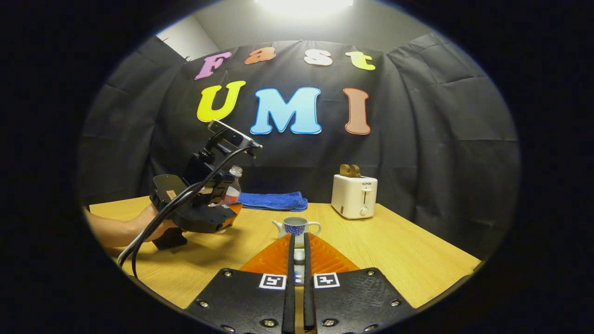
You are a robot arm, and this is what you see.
Check whether the distance from the camera to the spot at pixel (336, 157) is below 0.4m.
Answer:
No.
How far off is the spot at pixel (415, 203) from whoever took this picture? Round it. Tell me briefly.
Answer:
The depth is 0.55m.
Report the depth value at the spot at pixel (359, 135). Round it. Tell me briefly.
Answer:
The depth is 0.69m.
